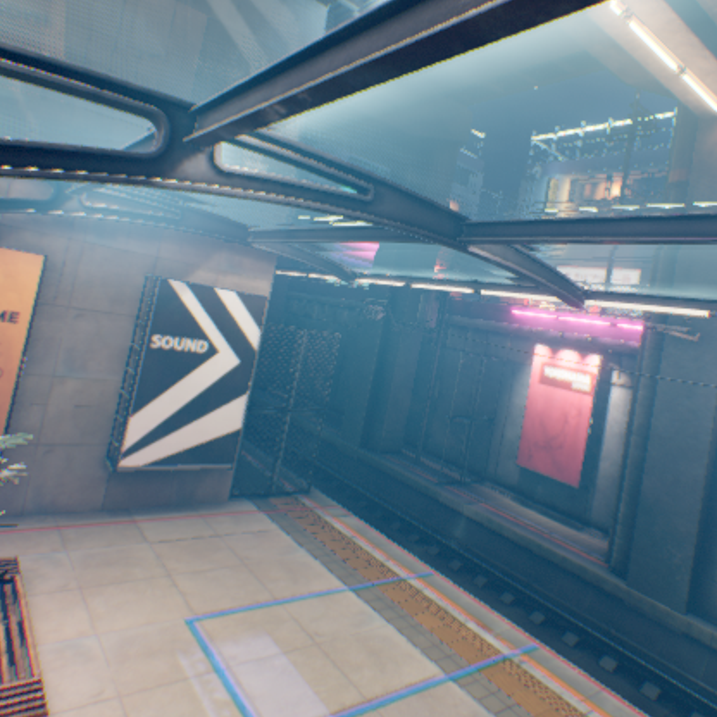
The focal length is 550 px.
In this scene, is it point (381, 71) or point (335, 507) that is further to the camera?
point (335, 507)

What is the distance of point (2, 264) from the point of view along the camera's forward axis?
1146 cm

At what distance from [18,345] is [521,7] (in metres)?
12.3

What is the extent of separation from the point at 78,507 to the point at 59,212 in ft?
22.1

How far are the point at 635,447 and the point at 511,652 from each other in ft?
22.5

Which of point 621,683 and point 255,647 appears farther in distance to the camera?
point 621,683

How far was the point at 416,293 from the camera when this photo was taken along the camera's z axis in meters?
23.7

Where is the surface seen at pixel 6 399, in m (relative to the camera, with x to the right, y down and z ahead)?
(-6.76, 0.68, 11.97)

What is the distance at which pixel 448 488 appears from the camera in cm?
2034

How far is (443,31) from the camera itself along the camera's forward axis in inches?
87.5

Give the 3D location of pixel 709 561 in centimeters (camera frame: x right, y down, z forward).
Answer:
(843, 480, 1284)

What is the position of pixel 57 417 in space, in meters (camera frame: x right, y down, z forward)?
(-6.45, 1.18, 13.32)

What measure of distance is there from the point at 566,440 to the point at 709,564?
19.5 ft

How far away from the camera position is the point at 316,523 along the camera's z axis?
50.1 feet

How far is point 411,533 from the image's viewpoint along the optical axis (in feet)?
61.3

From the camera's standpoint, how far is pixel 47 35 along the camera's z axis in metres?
11.7

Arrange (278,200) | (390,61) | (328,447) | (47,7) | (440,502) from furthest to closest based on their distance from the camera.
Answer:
(328,447) → (440,502) → (47,7) → (278,200) → (390,61)

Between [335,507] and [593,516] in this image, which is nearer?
[335,507]

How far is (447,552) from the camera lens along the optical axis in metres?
17.9

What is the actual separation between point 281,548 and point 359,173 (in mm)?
9741

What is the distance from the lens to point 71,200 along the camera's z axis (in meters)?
11.2

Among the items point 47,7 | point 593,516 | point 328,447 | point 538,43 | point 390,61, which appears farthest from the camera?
point 328,447

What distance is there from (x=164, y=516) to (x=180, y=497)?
34.5 inches
